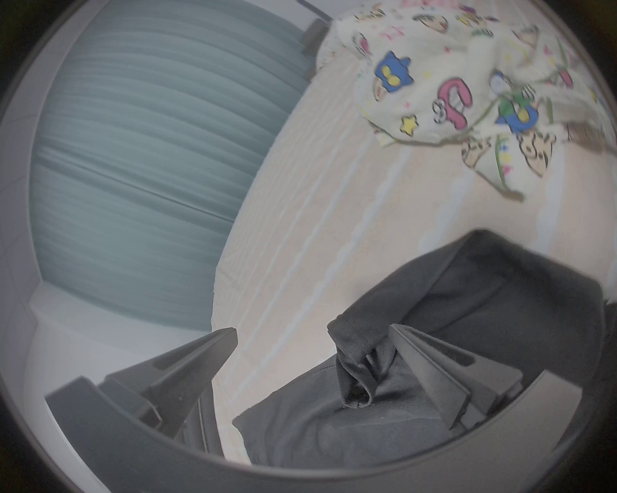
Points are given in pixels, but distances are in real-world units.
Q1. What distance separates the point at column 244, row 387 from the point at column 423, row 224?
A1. 0.442 metres

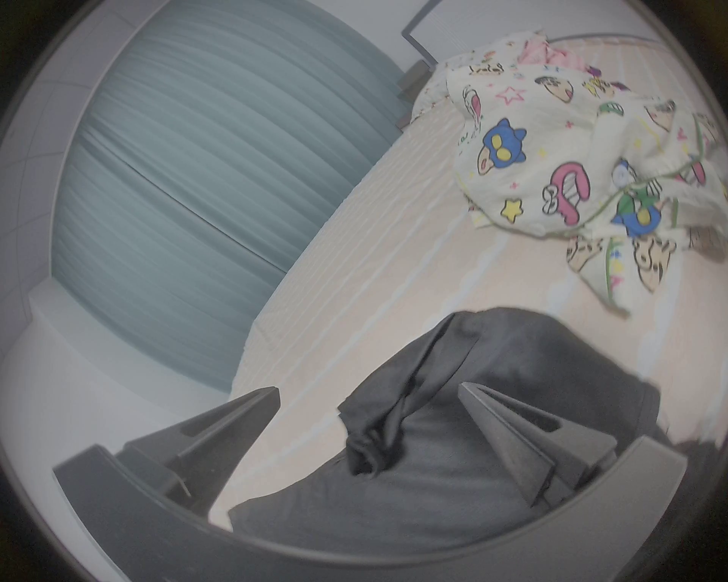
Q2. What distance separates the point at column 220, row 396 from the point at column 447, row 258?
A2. 2.591 metres

